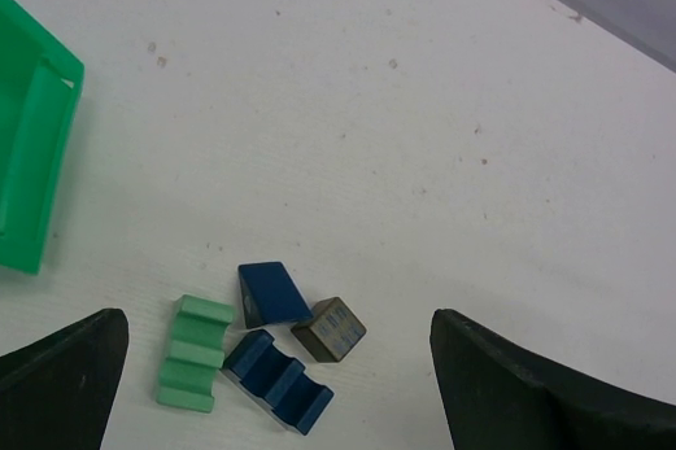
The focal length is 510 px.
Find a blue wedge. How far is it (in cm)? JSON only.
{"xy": [273, 293], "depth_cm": 30.2}
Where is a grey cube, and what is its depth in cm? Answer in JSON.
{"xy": [330, 328], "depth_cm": 30.5}
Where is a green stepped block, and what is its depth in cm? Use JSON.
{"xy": [192, 353], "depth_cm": 27.2}
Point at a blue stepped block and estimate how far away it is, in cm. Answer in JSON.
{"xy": [278, 380], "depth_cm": 28.8}
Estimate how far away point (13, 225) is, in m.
0.241
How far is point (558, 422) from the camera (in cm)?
7.7
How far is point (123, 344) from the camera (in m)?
0.149
